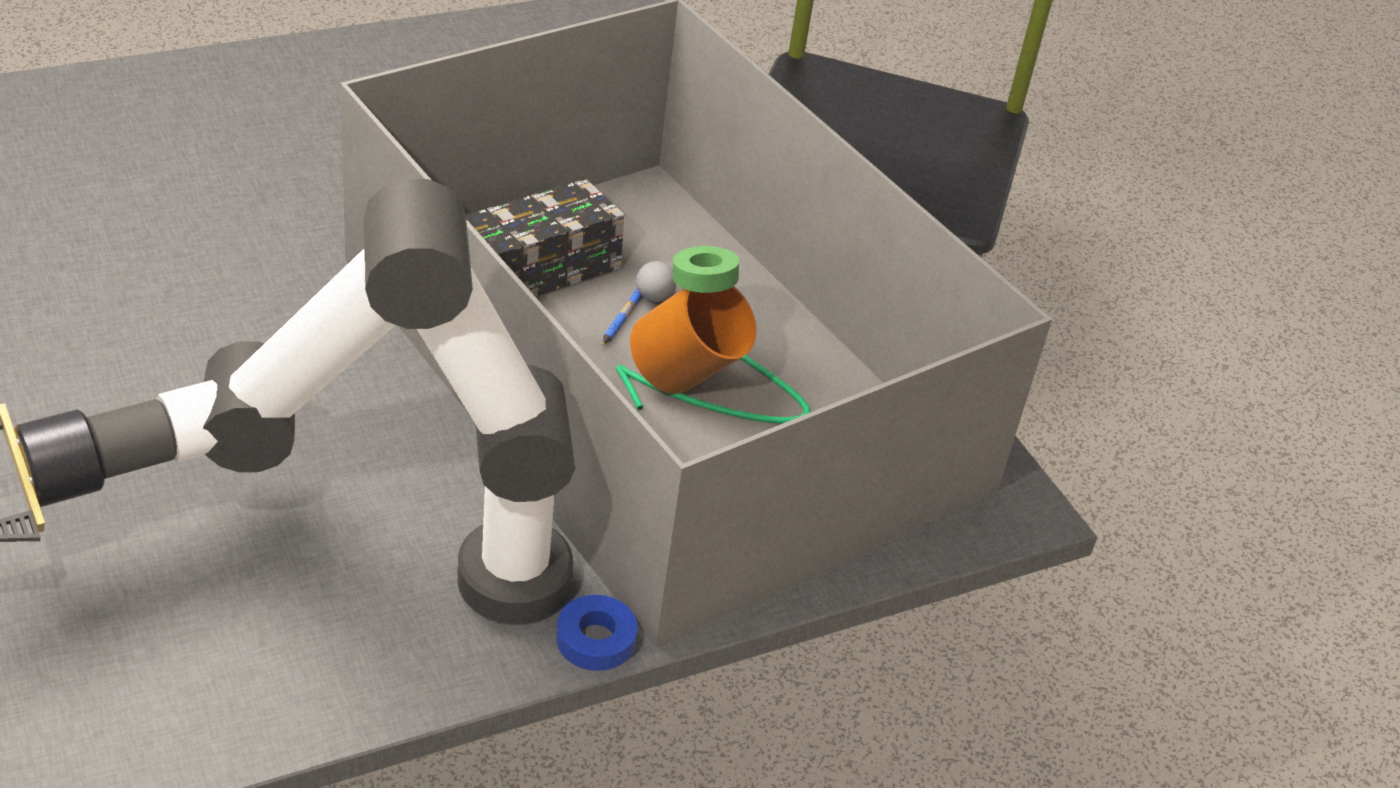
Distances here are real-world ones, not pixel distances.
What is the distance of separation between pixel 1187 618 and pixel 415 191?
1.859 meters

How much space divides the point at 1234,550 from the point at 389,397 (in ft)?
5.572

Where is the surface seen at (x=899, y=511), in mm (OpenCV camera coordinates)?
(184, 109, 1651)

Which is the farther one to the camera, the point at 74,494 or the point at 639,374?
the point at 639,374

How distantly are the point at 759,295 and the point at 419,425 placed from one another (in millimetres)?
412

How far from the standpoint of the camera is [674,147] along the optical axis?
6.669ft

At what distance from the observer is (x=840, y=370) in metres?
1.842

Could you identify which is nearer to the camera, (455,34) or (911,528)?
(911,528)

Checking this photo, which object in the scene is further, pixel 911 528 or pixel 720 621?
pixel 911 528

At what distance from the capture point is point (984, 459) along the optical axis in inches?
66.28

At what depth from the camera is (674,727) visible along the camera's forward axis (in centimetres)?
254.7

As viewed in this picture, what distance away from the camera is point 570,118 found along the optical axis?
6.381 feet

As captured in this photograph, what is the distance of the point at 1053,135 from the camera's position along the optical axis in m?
3.797

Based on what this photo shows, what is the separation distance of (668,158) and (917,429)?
60.8cm

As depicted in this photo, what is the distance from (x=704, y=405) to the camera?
1.773 m

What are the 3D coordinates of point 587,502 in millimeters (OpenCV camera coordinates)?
(-99, 95, 1571)

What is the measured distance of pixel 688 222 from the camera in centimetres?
199.9

